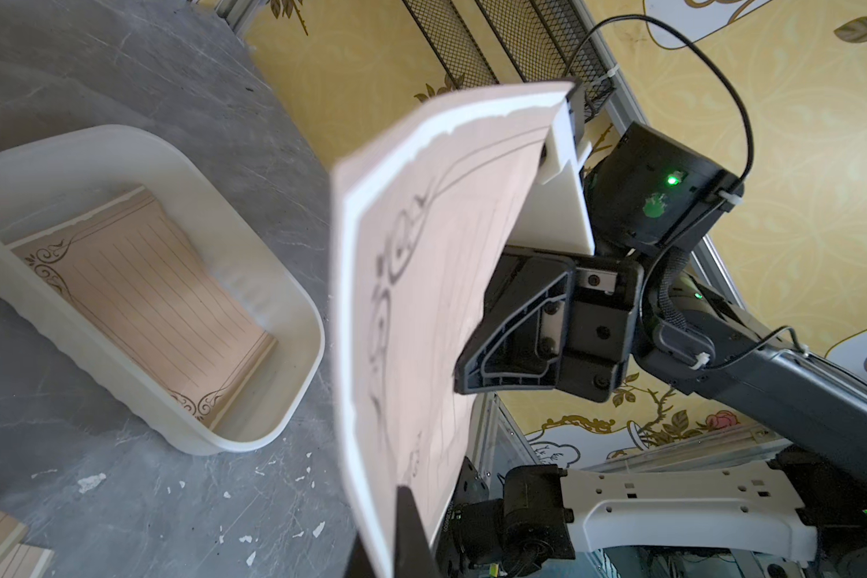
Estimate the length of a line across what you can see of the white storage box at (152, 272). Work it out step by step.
Real size ≈ 17.0 cm
Edge pixels: (75, 361), (220, 195)
Apparent size = √((220 - 75)² + (361 - 195)²) = 220 px
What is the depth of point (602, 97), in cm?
50.8
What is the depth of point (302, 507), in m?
0.351
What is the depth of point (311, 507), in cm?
35.7
